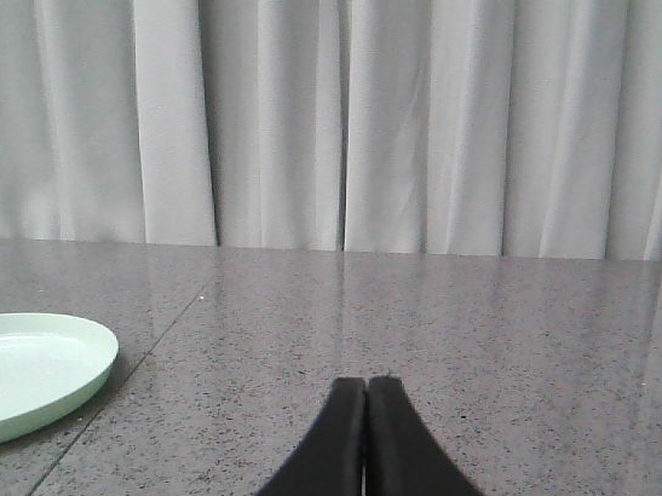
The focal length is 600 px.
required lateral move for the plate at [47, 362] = left
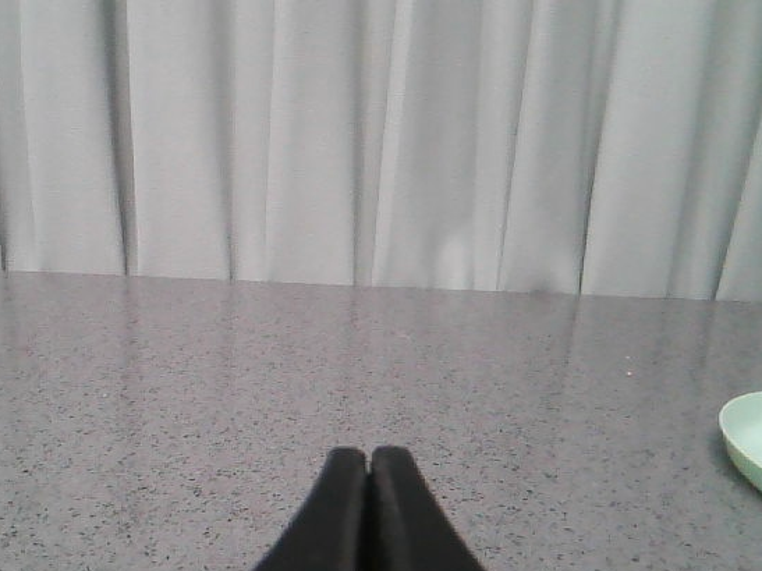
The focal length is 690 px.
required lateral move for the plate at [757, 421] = right
